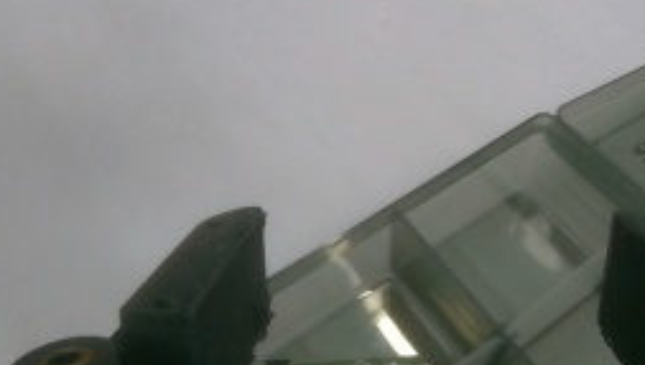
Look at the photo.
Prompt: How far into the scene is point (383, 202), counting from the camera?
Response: 8.3in

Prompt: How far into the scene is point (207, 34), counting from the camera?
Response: 10.7in

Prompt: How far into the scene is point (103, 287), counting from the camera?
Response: 7.8in

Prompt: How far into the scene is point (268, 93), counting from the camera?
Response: 9.8in

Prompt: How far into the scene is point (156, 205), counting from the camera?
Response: 8.6in

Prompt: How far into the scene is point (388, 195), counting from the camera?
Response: 8.3in

